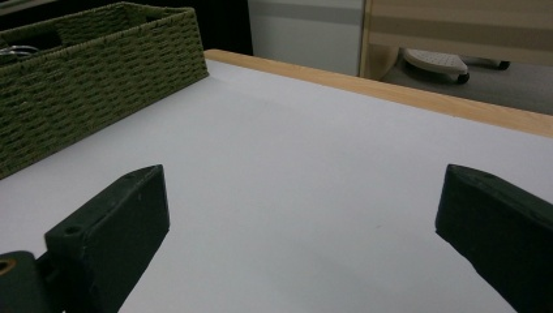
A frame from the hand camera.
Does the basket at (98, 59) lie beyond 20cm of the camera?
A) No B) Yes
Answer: B
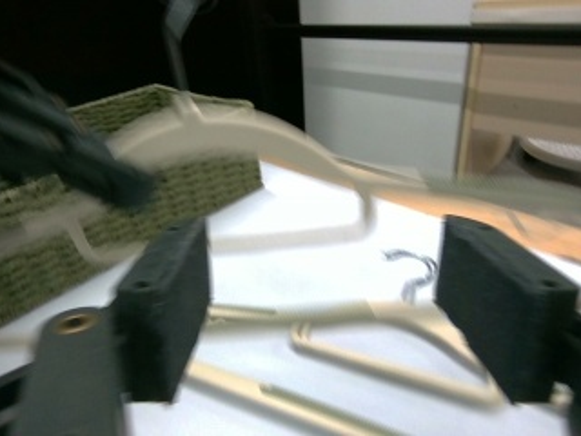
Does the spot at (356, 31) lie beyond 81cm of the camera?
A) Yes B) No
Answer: A
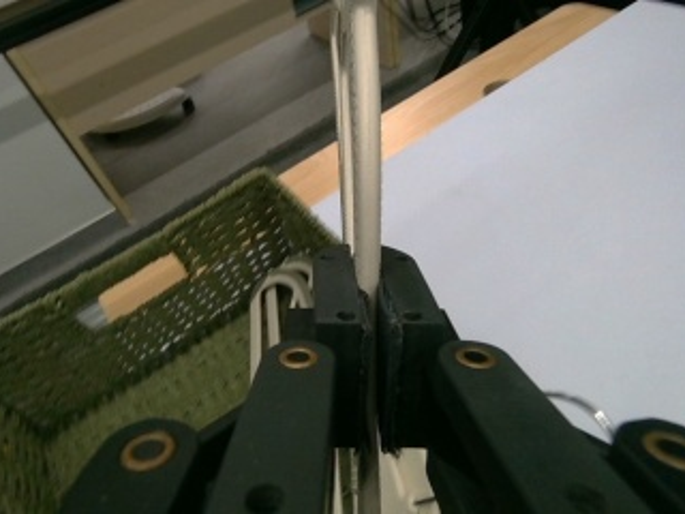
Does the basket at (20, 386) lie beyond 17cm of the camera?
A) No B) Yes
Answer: B
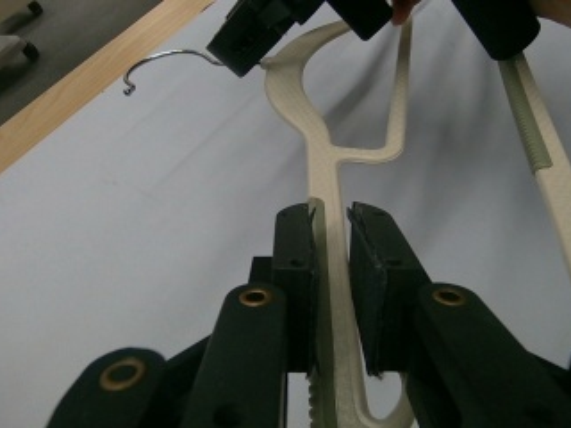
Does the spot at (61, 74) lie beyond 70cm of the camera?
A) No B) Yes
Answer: B
